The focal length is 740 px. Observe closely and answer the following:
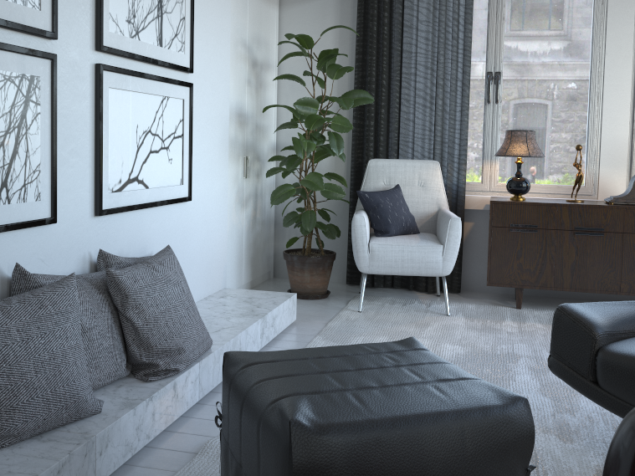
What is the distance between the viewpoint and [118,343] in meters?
2.31

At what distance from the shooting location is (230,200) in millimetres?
4138

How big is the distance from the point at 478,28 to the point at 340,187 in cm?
139

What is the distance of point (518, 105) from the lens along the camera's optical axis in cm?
454

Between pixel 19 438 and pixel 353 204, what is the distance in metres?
3.13

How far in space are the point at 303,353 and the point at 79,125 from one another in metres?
1.12

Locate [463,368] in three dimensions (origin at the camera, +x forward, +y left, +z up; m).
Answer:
(3.06, -0.59, -0.53)

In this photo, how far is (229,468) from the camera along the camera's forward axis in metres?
1.80

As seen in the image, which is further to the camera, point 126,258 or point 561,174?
point 561,174

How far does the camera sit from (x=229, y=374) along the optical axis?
1.81 m

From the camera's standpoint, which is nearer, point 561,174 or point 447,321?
point 447,321

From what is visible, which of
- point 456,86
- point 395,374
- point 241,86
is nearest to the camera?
point 395,374

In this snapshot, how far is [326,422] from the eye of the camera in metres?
1.46

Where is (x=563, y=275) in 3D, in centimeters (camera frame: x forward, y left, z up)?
(410, -135, -20)

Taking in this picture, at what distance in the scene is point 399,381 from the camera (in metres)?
1.69

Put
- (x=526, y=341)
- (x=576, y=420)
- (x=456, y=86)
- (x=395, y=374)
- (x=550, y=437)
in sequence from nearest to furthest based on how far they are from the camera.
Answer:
(x=395, y=374)
(x=550, y=437)
(x=576, y=420)
(x=526, y=341)
(x=456, y=86)

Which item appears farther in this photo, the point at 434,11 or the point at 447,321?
the point at 434,11

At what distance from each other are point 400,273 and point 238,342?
1338mm

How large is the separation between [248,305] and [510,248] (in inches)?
62.5

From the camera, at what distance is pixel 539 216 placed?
409cm

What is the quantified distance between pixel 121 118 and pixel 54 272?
635 millimetres

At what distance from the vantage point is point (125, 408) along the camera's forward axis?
2.09 metres

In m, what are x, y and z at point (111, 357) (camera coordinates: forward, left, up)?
(2.26, 0.62, -0.36)
